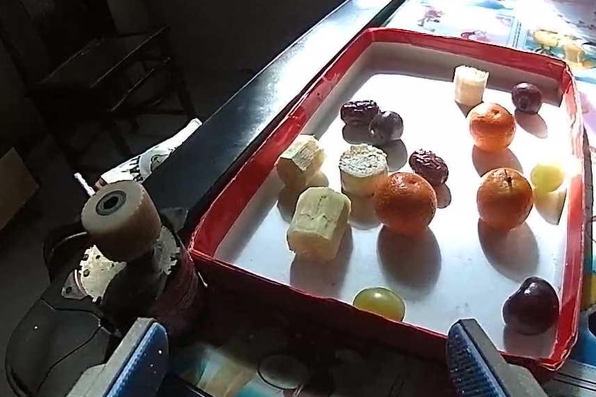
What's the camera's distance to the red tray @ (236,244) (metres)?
0.264m
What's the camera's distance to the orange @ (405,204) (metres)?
0.229m
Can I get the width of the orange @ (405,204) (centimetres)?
3.5cm
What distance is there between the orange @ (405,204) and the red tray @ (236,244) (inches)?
4.2in
